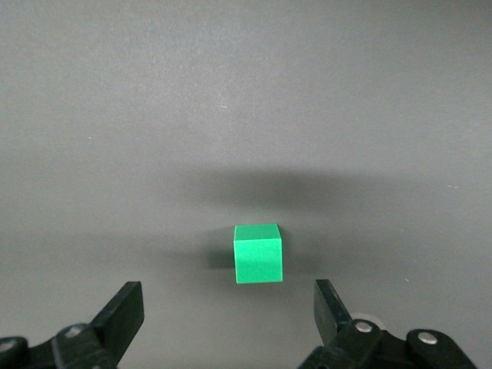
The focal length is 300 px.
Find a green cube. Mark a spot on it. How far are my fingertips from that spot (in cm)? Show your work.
Where the fingertips would meet: pixel (229, 300), depth ≈ 16.4 cm
Green cube: pixel (258, 241), depth ≈ 21.5 cm
Ahead = object depth − fingertip depth = 21.5 − 16.4 = 5.1 cm
Right of the fingertips ≈ 1.8 cm
Down from the fingertips ≈ -2.3 cm
Straight-line distance = √(ahead² + right² + down²) = √(5.1² + 1.8² + (-2.3)²) = 5.9 cm
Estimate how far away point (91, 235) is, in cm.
25.1
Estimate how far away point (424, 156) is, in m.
0.238
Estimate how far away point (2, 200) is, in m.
0.244
